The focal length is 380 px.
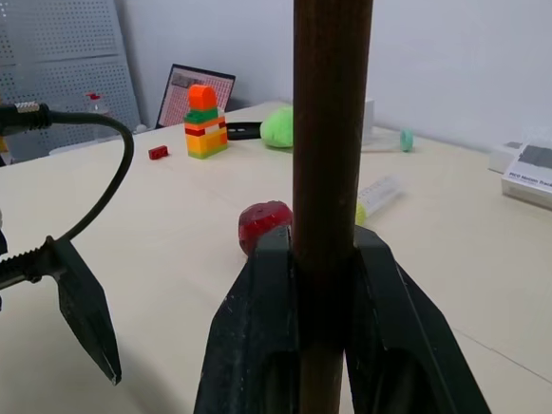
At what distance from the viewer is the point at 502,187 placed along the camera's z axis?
46.6cm

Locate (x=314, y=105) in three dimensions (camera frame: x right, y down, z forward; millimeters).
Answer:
(7, -18, 65)

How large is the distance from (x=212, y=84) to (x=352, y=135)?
937 millimetres

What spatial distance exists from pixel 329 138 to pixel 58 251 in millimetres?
163

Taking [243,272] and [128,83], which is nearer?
[243,272]

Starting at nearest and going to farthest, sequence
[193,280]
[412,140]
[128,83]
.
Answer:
1. [193,280]
2. [412,140]
3. [128,83]

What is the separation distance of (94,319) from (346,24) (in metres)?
0.157

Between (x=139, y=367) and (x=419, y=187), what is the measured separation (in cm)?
39.5

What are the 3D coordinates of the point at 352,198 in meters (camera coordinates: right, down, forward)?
(0.015, -0.002, 0.072)

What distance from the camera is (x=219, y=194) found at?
1.631ft

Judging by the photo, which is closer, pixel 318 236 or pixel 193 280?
pixel 318 236

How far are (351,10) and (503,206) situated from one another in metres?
0.472

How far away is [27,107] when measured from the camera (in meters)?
0.172

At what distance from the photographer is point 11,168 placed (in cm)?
58.9

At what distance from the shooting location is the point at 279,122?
61.0 cm

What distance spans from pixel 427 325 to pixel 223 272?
298mm

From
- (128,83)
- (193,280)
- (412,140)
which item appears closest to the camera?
(193,280)

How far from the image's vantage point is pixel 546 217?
1.398 feet

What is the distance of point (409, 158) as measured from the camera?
58.5 cm

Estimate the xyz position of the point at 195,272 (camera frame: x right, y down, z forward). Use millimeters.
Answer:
(-75, 60, 349)

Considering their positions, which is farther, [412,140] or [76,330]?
[412,140]

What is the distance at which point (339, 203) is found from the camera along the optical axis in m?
0.071

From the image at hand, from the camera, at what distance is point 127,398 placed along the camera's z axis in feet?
0.776
